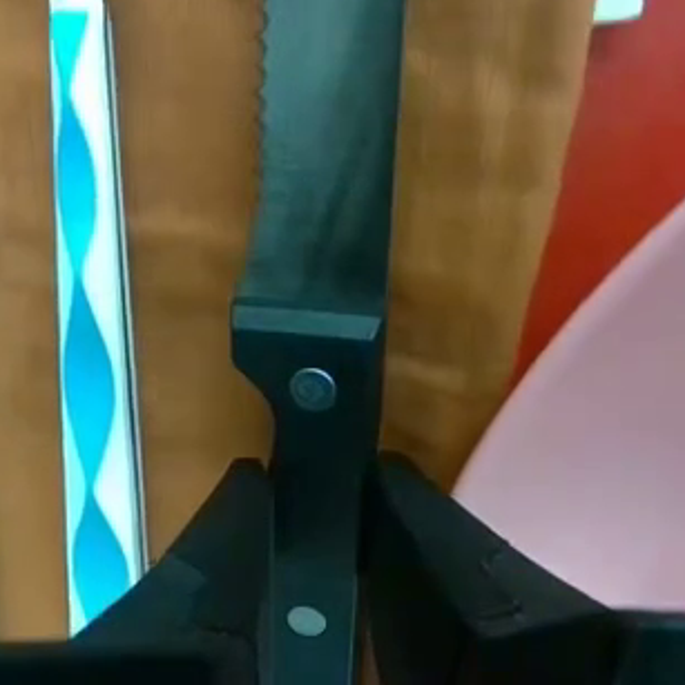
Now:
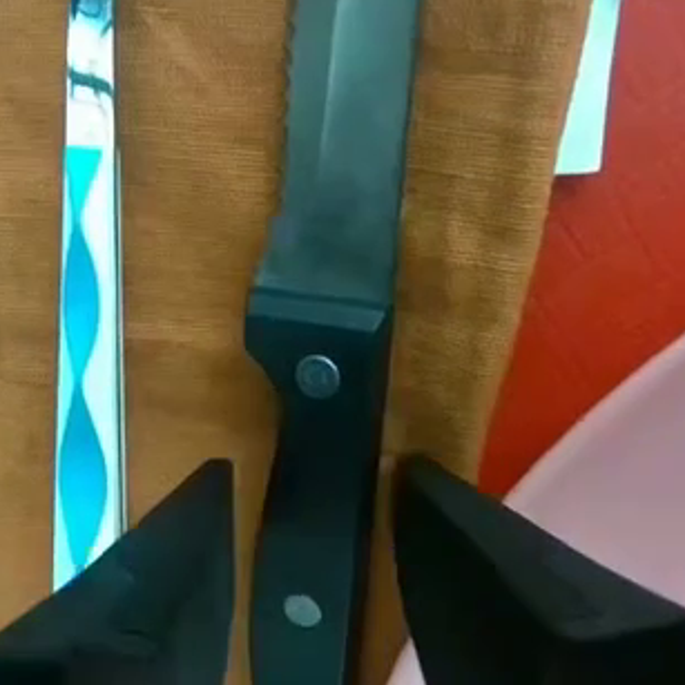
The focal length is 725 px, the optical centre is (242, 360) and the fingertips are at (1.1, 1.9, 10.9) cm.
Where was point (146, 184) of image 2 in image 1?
[139, 54]
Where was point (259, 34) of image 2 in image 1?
out of view
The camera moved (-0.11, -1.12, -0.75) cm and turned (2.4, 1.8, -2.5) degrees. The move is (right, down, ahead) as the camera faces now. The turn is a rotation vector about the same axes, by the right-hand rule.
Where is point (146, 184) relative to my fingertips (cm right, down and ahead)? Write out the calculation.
Same point in image 1: (139, 54)
Lens distortion: small
With the camera's turn undone = (139, 54) rotated by (-2.4, -1.8, 2.5) degrees = (130, 83)
Parallax in y = 83 - 184 = -101 px
Pixels from centre = 83 - 360 = -277 px
Depth = (focal length · move down - pixels from centre · move ahead) / parallax = (725 · (-1.12) - (-277) · (-0.75)) / (-101) = (-812 - 207.75) / (-101) = -1019.75 / (-101) = 10.1 cm
Right of the camera = (x - centre x) · depth / focal length = (146 - 242) · 10.1 / 725 = -1.3 cm
Down from the camera = (y - centre y) · depth / focal length = (184 - 360) · 10.1 / 725 = -2.5 cm
Offset = (right, down, depth) - fingertips = (-1.3, -2.5, 10.1) - (1.1, 1.9, 10.9) = (-2.4, -4.4, -0.8) cm
Between the fingers? no
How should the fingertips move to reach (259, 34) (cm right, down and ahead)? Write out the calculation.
Same point in image 1: out of view, so can't triangulate
Estimated depth ≈ 9.1 cm
Right of the camera = (x - centre x) · depth / focal length = (259 - 242) · 9.1 / 725 = 0.2 cm
Down from the camera = (y - centre y) · depth / focal length = (34 - 360) · 9.1 / 725 = -4.1 cm
Offset = (right, down, depth) - fingertips = (0.2, -4.1, 9.1) - (1.1, 1.9, 10.9) = (-0.9, -6.0, -1.8) cm
Between the fingers? no
